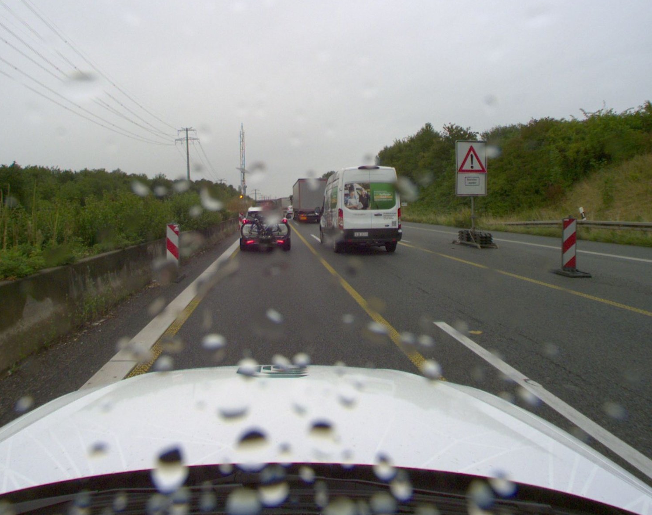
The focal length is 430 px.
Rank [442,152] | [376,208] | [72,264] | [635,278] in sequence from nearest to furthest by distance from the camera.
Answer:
[72,264]
[635,278]
[376,208]
[442,152]

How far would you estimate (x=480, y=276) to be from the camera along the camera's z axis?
31.6 ft

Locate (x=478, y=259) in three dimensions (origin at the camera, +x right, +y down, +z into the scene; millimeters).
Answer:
(3967, 2, 12249)

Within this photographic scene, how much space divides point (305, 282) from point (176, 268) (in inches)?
111

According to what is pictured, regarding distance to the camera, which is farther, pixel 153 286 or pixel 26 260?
pixel 153 286

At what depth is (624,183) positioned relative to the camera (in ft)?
85.2

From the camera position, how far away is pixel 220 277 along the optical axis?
9454mm

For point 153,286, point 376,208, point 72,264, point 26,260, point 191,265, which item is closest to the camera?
point 26,260

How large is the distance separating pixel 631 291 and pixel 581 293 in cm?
83

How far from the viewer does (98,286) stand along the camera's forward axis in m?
6.10

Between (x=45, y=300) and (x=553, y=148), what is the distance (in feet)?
111

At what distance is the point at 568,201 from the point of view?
1114 inches

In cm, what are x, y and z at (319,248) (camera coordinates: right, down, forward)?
(-33, -38, 1584)

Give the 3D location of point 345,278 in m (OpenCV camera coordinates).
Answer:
(0.34, 0.41, 9.18)

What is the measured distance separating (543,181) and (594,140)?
378cm

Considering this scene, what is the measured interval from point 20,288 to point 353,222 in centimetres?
984

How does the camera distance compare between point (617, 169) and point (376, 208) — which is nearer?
point (376, 208)

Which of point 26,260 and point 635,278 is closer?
point 26,260

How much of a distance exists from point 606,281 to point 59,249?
9.83 m

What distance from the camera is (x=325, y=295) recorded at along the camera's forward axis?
294 inches

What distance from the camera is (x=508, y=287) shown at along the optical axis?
843 cm

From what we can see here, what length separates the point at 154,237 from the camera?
9.37 m

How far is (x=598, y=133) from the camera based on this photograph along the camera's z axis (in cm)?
2944
